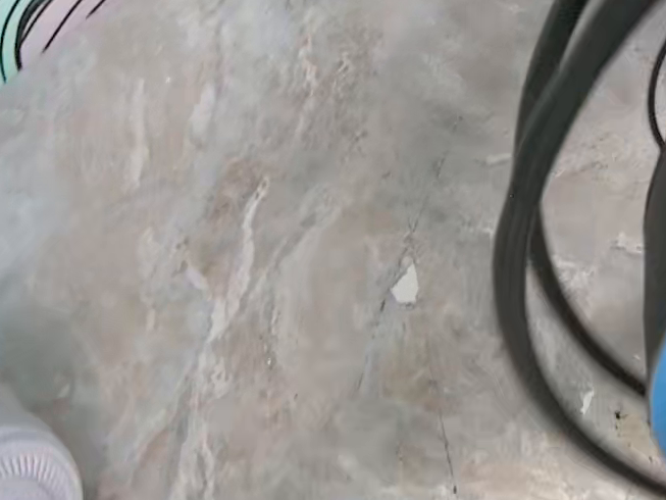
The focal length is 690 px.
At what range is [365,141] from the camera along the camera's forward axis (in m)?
0.42

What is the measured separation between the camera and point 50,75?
53.6 cm

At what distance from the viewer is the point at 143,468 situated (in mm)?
390

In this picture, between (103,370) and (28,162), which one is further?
(28,162)

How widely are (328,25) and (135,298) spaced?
0.20m

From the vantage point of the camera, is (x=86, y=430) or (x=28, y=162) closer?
(x=86, y=430)

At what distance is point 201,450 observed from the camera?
38.1cm

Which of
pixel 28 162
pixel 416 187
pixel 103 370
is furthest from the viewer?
pixel 28 162

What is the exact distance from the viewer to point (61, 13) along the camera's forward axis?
561 mm

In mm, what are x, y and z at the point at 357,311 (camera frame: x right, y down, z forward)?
(16, 31, 378)

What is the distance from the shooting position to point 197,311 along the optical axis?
41.6 centimetres

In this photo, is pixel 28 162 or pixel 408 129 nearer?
pixel 408 129

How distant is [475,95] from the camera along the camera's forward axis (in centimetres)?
40.5

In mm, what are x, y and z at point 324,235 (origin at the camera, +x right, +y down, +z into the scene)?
(0, -7, 405)

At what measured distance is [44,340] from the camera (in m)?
0.45

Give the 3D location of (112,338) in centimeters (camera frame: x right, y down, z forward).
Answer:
(-11.2, 4.6, 43.1)

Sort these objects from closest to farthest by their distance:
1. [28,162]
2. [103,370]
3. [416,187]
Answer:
[416,187]
[103,370]
[28,162]

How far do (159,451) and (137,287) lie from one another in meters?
0.09

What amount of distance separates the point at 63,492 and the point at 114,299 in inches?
4.29

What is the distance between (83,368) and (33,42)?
0.25 metres

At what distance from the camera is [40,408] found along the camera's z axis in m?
0.43

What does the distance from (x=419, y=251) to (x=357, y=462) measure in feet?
0.35

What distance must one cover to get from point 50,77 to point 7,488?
0.28m
